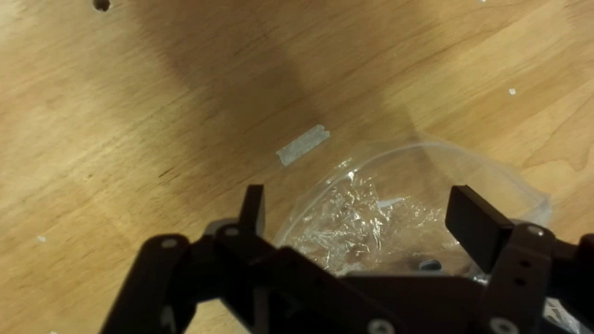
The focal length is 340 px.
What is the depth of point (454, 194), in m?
0.16
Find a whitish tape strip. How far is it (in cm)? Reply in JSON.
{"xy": [300, 146], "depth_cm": 24.9}
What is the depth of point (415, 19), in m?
0.25
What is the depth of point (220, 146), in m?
0.24
